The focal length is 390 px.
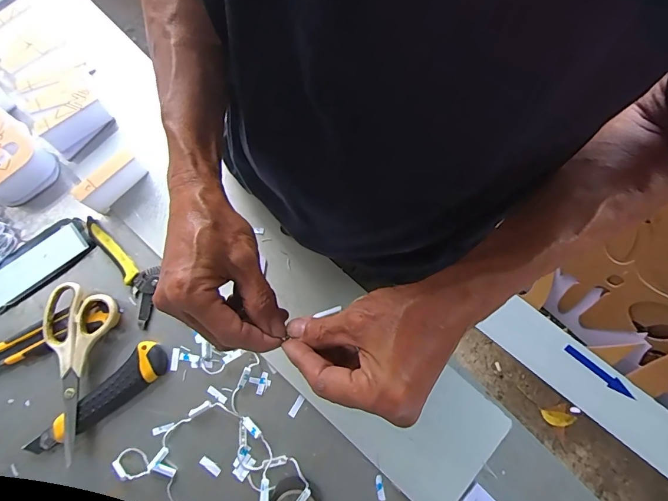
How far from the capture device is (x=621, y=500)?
1.130 meters

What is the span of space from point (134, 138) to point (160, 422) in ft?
1.235

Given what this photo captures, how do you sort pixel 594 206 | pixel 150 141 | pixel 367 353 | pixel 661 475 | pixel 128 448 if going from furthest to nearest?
pixel 661 475
pixel 150 141
pixel 128 448
pixel 594 206
pixel 367 353

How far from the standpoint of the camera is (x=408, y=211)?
1.007ft

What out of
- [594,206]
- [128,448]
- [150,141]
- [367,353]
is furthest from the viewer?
[150,141]

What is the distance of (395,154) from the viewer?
28.7 centimetres

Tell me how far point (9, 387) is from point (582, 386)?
1.354m

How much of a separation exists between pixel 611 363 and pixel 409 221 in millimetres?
1200

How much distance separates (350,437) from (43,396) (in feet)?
1.157

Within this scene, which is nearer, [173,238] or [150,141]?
[173,238]

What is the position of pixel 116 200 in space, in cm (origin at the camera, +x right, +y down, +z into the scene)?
(-27.9, -6.4, 50.1)

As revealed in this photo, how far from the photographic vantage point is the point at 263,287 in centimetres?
28.2

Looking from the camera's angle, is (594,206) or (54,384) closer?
(594,206)

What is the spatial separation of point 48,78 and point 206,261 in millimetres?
436

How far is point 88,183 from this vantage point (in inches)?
18.20

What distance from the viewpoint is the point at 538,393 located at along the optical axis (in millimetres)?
1197

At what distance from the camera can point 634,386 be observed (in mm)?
1151

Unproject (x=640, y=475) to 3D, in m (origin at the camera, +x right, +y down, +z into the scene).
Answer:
(0.878, 0.647, 1.145)

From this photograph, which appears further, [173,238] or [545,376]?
[545,376]

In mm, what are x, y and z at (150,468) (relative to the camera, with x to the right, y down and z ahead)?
(-198, 235, 420)

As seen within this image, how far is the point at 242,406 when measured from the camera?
44.6 cm

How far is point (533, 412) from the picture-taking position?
117.9 cm

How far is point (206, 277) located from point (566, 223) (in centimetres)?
24.7
